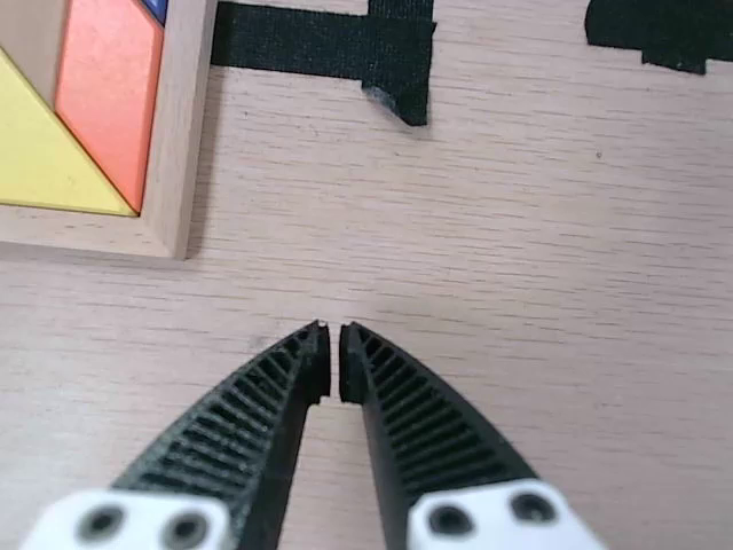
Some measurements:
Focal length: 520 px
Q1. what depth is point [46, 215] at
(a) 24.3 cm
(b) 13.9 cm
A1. b

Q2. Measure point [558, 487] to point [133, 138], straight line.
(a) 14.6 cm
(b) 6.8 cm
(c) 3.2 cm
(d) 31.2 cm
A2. a

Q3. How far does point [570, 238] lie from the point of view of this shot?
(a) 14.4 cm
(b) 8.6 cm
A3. a

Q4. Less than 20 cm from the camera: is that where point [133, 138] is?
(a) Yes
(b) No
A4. a

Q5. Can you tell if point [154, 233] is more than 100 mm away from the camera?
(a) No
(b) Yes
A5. b

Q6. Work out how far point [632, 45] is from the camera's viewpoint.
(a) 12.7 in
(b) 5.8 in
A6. b

